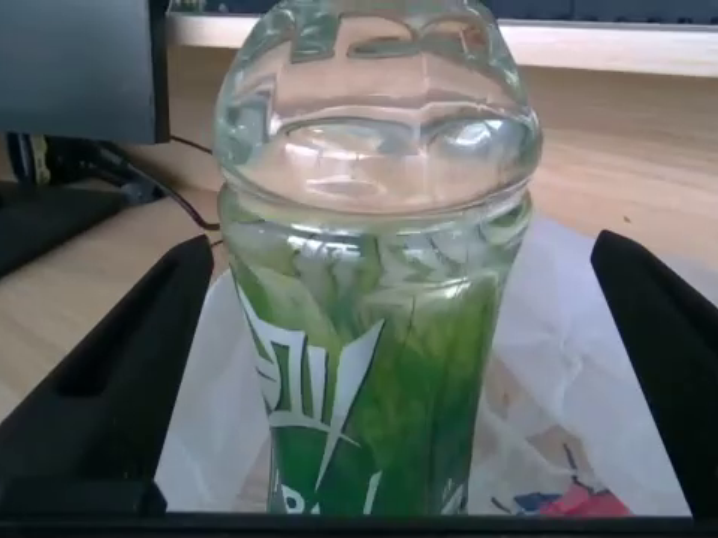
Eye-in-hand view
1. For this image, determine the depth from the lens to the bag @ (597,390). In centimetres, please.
about 22.7 centimeters
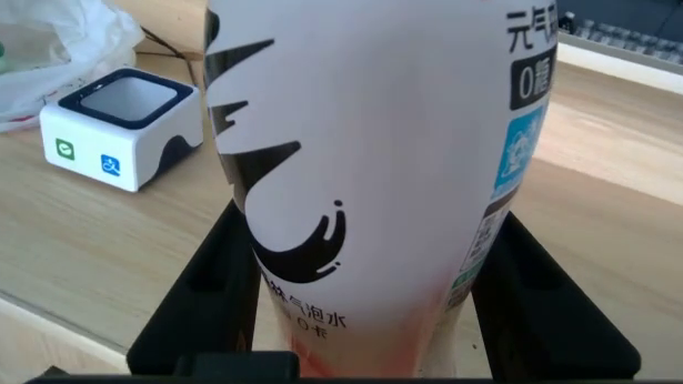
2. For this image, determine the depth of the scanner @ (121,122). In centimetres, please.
about 32.0 centimeters
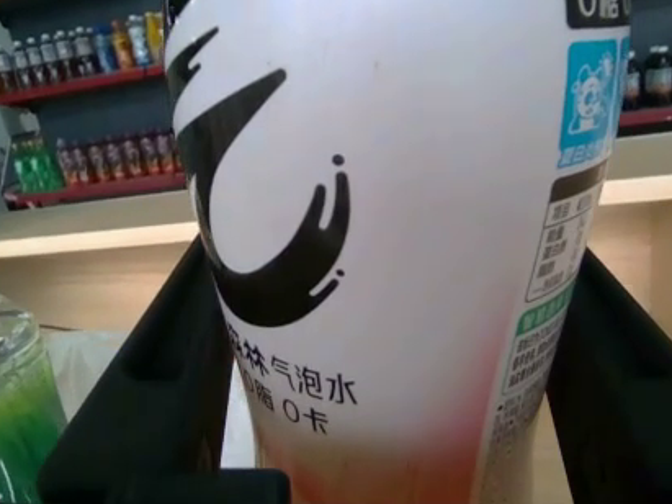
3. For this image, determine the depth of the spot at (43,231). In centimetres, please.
about 56.3 centimeters
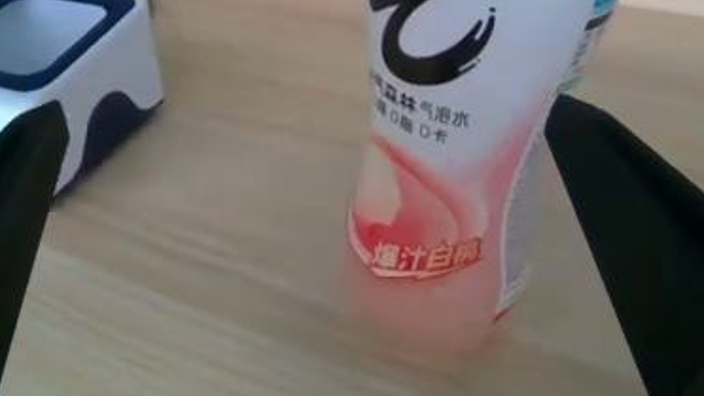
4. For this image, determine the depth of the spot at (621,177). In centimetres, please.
about 10.4 centimeters
